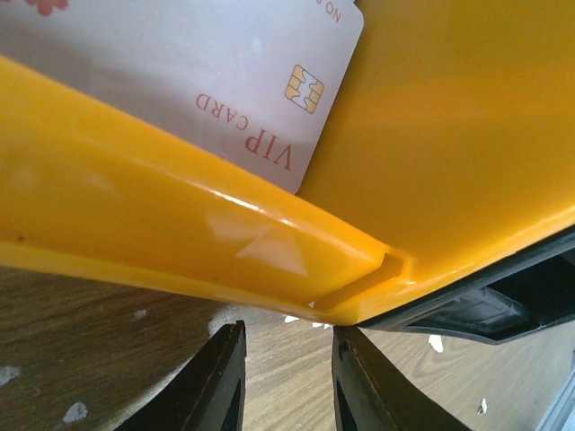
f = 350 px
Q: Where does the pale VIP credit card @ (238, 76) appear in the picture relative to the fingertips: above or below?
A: Above.
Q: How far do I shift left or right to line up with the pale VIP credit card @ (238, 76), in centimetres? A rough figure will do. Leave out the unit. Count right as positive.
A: -1
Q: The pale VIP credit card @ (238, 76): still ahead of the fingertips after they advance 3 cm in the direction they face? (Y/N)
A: N.
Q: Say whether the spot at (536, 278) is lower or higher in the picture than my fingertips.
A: Higher.
